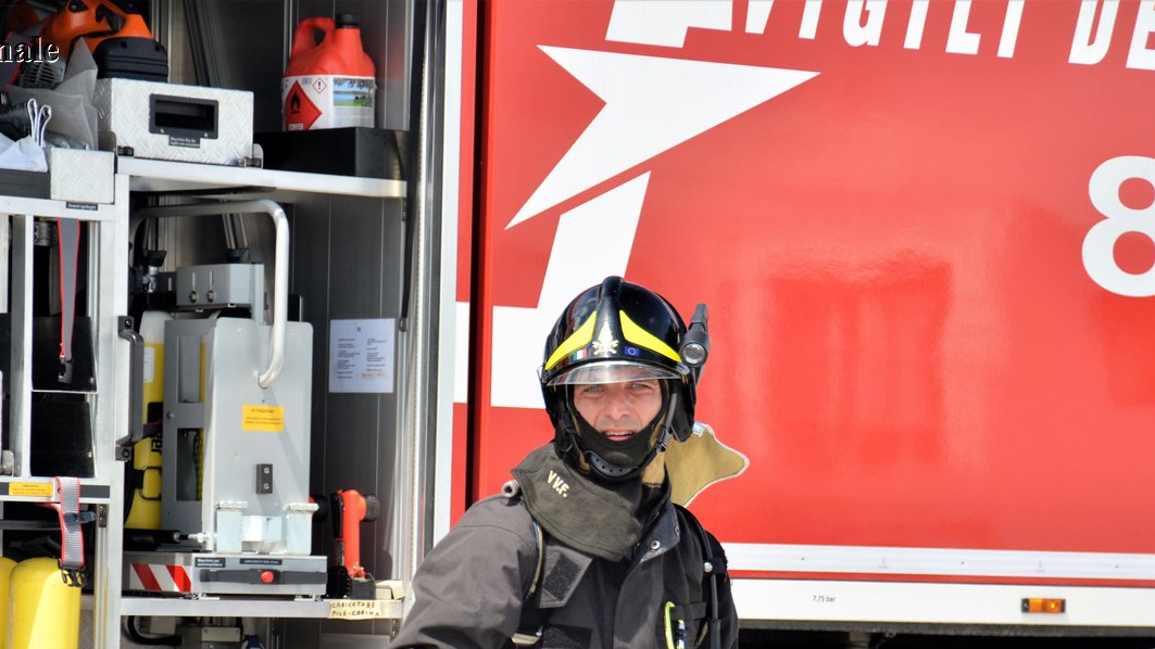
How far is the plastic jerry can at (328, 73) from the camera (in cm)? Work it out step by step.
Opposite edges: (325, 17), (325, 129)
Actual span ~ 30.9 cm
Apparent span = 129 - 17 = 112 px
Focal length ~ 4100 px
Distance = focal length * actual span / apparent span = 4100 * 30.9 / 112 = 1131.2 cm
